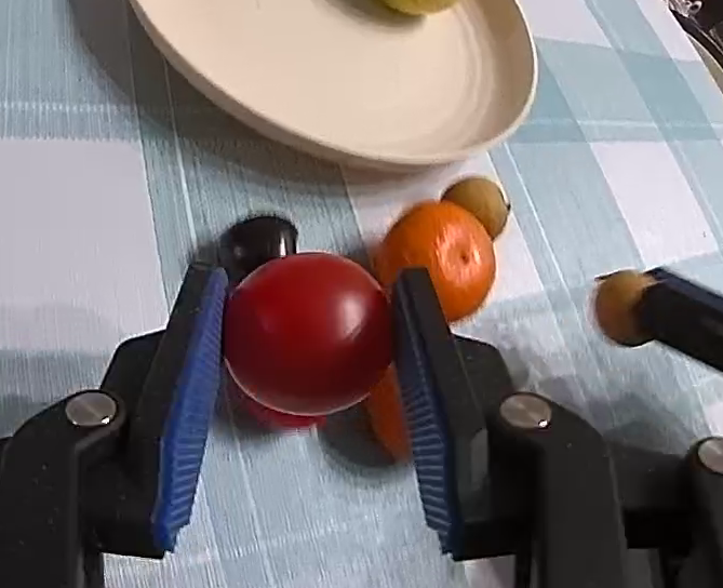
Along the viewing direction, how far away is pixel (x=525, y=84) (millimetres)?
315
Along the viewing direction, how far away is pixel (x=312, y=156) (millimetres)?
276
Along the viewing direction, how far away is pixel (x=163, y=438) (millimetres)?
80
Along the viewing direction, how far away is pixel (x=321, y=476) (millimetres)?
225
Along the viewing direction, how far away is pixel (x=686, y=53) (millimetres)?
501
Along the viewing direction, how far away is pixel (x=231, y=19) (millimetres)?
277
